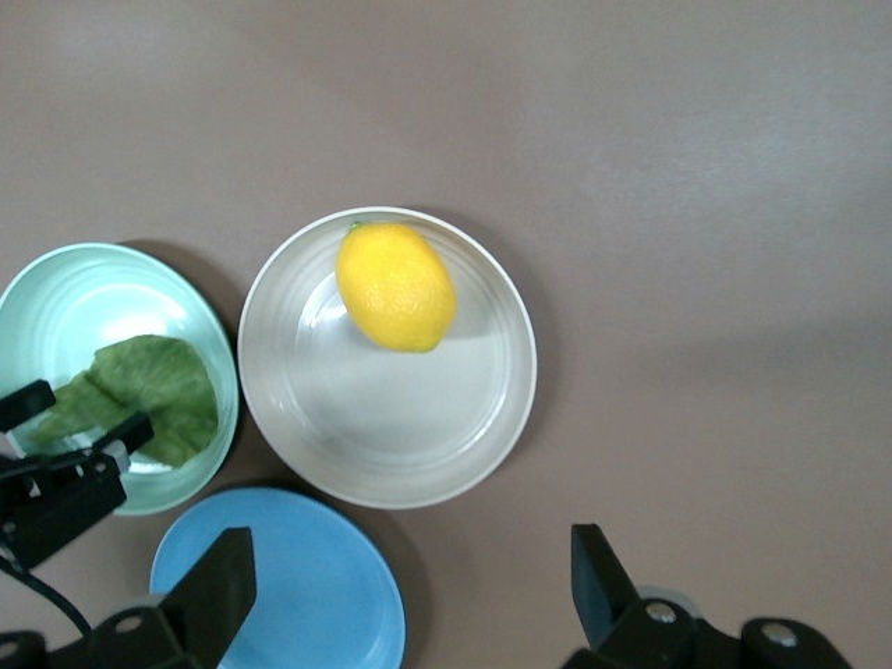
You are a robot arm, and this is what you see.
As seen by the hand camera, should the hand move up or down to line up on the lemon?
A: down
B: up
B
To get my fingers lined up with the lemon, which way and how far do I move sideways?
left: 17 millimetres
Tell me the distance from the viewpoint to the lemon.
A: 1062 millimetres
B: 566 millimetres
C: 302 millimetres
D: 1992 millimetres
C
